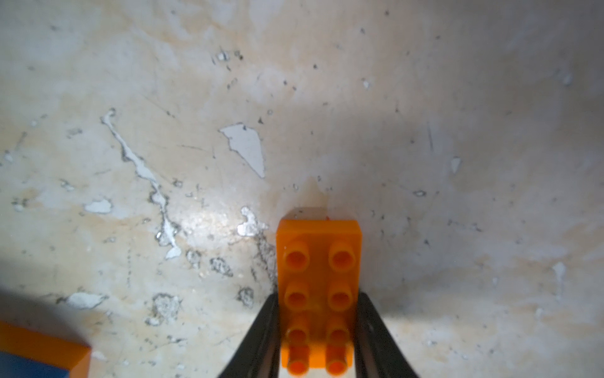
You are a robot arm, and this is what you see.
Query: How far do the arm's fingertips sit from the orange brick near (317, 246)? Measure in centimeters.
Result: 3.6 centimeters.
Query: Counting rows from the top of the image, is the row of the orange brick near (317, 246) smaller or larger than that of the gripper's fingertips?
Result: Smaller.
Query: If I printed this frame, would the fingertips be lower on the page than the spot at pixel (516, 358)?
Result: No.
